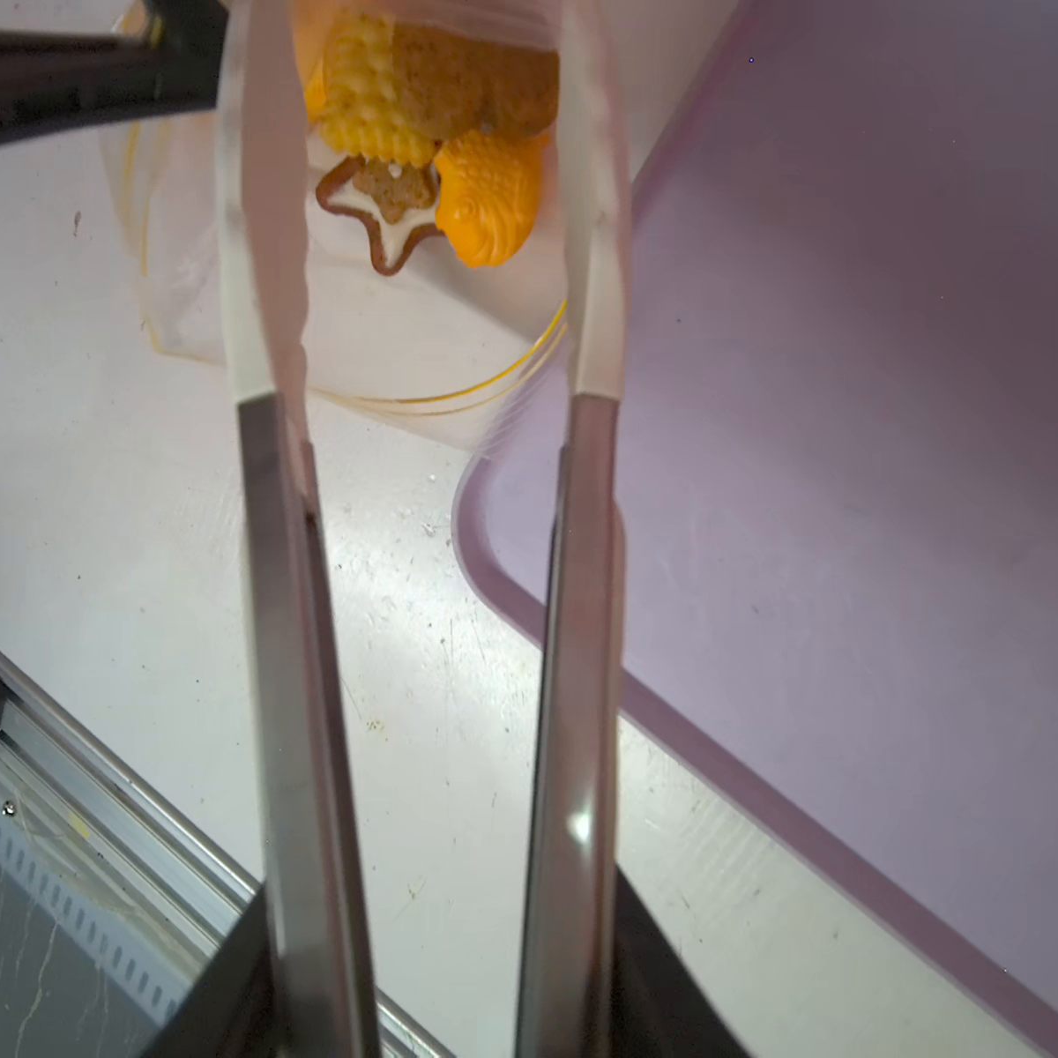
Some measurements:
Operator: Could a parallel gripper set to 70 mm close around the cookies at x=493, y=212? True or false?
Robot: true
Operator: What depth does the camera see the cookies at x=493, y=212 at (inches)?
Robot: around 7.2 in
